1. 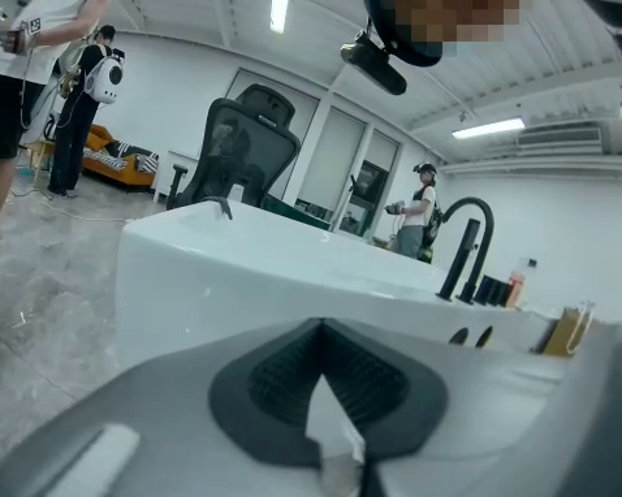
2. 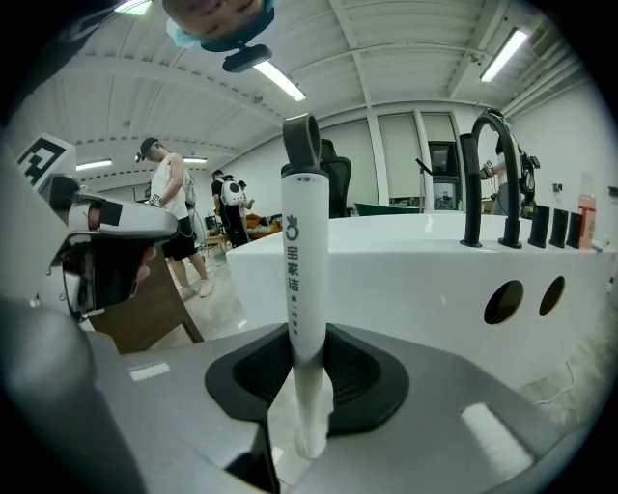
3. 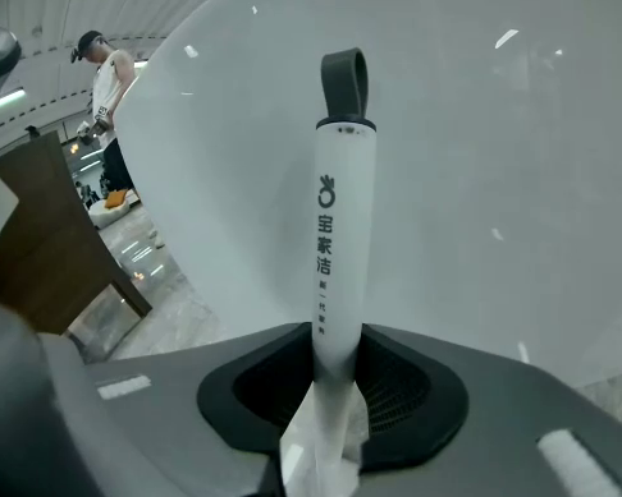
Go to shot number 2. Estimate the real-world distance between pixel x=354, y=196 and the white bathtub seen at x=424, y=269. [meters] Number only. 3.129
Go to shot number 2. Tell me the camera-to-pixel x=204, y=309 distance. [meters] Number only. 1.036
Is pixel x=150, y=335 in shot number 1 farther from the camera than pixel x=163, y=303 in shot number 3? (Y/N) N
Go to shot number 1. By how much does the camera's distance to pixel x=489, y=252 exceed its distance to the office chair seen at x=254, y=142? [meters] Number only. 1.766
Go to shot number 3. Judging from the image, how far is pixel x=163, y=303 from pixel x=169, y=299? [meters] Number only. 0.033
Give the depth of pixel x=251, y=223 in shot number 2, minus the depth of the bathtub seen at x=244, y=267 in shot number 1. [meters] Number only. 3.523
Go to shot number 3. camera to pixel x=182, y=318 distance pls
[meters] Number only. 0.617
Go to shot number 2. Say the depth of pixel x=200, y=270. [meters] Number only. 1.394
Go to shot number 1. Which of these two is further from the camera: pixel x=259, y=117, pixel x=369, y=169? pixel x=369, y=169
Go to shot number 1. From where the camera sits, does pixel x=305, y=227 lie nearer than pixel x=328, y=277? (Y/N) N
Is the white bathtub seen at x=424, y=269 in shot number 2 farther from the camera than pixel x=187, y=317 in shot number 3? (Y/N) N
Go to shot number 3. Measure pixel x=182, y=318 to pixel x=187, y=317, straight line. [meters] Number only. 0.023
